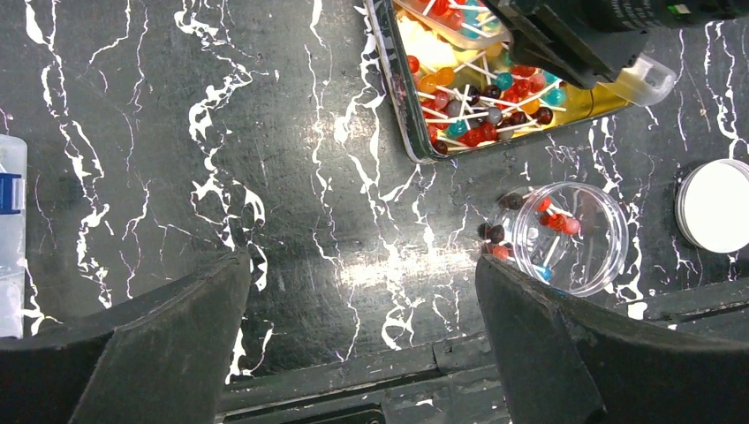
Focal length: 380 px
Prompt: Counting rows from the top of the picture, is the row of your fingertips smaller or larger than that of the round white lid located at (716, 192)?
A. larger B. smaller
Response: A

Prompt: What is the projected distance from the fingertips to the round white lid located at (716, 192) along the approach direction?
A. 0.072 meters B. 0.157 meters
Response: B

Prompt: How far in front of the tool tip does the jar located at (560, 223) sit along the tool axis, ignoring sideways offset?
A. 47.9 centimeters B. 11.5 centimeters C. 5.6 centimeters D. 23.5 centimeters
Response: B

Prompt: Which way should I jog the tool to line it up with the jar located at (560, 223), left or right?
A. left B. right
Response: B

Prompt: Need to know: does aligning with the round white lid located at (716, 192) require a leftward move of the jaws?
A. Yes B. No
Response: B

